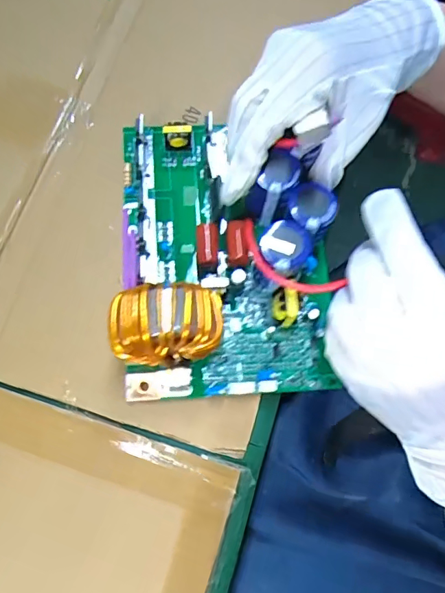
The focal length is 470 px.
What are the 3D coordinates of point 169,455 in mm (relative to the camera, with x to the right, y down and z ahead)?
(-33, 99, 291)

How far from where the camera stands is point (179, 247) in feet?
1.05

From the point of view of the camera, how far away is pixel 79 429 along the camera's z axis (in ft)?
0.95

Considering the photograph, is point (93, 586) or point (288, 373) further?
point (93, 586)

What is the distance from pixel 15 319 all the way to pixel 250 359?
6.13 inches

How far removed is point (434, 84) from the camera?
354 millimetres

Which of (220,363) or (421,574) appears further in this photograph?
(421,574)

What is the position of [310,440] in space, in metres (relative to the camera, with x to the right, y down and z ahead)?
(0.068, 0.112, 0.361)

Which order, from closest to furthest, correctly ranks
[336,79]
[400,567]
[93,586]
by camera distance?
[336,79] < [93,586] < [400,567]

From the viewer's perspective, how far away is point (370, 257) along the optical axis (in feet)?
0.79

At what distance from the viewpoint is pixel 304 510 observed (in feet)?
1.24

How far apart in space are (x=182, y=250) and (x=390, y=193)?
0.14 metres

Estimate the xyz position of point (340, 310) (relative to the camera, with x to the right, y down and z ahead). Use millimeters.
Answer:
(62, 7, 245)

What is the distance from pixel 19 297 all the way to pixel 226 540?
0.660 ft

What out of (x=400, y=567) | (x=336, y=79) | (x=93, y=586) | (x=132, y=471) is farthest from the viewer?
(x=400, y=567)

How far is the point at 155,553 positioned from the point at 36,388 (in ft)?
0.52

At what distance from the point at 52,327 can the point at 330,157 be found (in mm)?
210

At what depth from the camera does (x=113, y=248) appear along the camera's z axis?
1.066 feet

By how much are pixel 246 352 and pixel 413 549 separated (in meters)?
0.23

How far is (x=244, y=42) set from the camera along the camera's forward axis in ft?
1.44

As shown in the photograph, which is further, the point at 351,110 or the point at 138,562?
the point at 138,562

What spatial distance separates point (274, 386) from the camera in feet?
0.96

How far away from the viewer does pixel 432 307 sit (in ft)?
0.72
